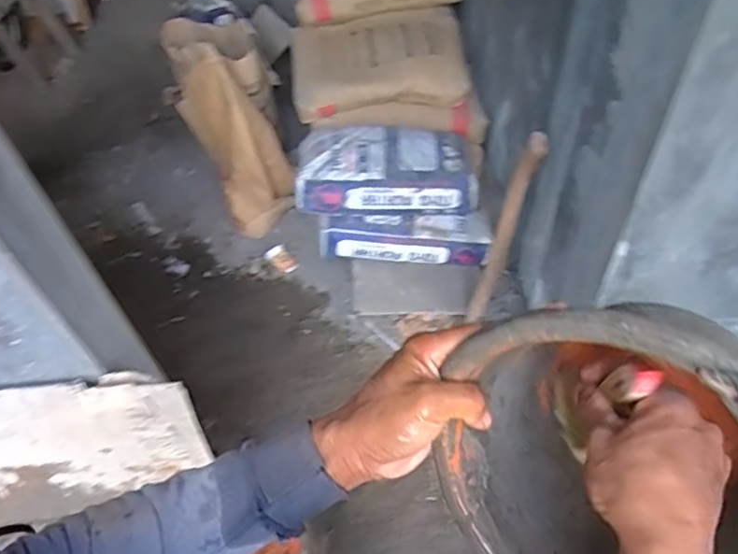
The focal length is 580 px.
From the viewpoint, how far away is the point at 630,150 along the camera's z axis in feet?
2.807

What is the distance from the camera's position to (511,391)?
0.456m

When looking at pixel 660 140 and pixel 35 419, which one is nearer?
pixel 660 140

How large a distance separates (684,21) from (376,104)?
1.318 meters

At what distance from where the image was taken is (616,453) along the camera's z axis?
354 mm

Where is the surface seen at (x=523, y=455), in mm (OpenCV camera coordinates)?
(127, 146, 475)

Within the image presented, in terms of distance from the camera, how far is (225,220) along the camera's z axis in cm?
216.5

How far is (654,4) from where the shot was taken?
75.8 cm

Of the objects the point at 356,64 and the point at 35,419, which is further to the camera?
the point at 356,64

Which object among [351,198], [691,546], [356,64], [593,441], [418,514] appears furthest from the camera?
[356,64]

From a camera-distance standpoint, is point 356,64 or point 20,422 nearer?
point 20,422

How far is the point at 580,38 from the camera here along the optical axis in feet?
3.316

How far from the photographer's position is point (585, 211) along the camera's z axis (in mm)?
1055

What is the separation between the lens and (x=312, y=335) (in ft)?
6.047

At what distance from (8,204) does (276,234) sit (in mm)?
1273

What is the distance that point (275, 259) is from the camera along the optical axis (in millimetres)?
2023

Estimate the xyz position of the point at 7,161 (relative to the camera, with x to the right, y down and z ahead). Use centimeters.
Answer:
(-52.3, -16.8, 85.8)

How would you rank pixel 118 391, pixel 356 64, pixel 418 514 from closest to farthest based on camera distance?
pixel 118 391, pixel 418 514, pixel 356 64

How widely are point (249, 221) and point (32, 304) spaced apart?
1200mm

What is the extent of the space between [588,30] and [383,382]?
832 millimetres

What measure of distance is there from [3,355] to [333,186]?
967mm

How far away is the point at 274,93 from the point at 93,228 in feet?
2.875

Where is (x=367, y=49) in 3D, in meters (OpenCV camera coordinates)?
(-0.004, -0.766, 1.967)
